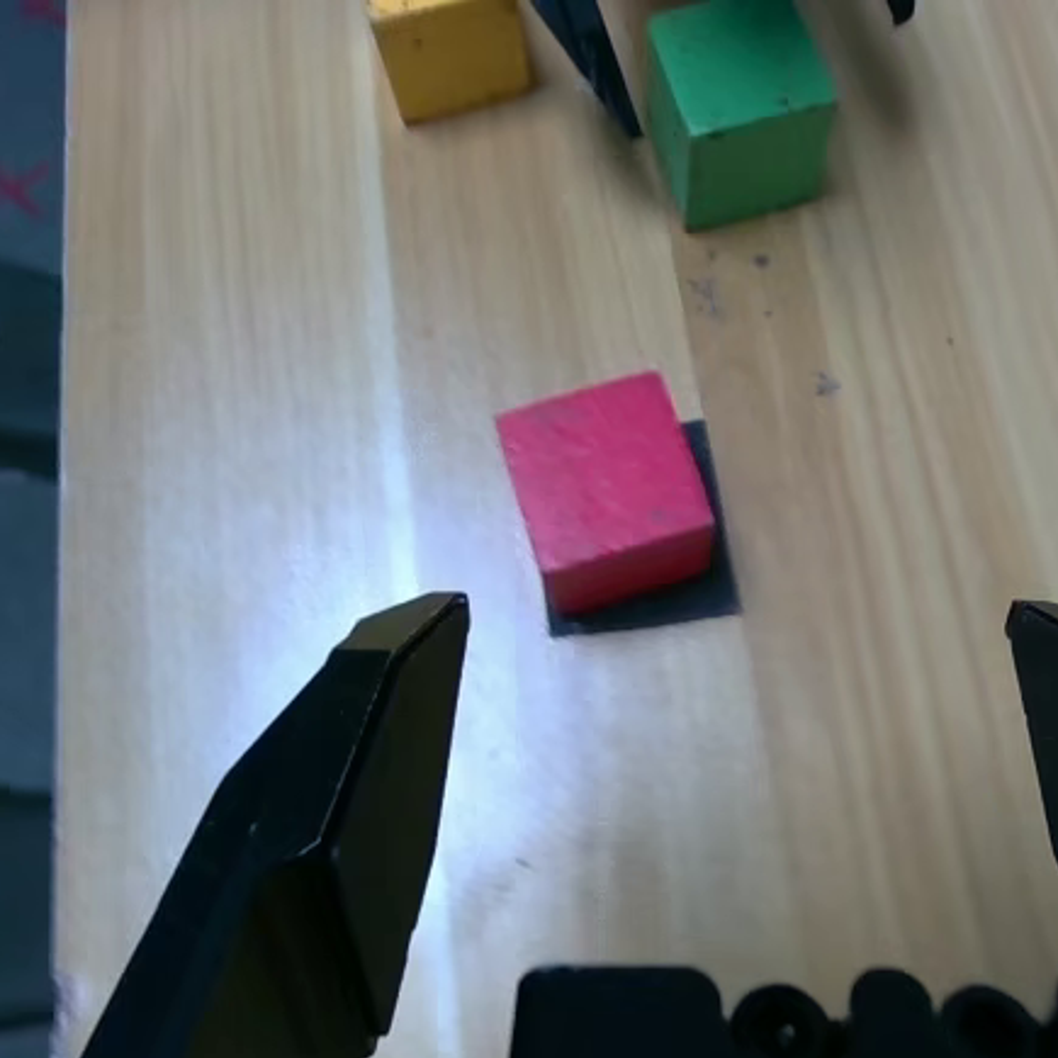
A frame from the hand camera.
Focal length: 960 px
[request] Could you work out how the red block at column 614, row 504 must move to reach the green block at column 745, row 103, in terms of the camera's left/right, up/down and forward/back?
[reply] 1.3 inches to the right, then 4.3 inches up, then 1.3 inches forward
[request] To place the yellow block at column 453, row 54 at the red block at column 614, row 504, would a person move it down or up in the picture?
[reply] down
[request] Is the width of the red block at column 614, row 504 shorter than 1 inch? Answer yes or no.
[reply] no
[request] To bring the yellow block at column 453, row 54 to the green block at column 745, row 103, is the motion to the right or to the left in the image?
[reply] right
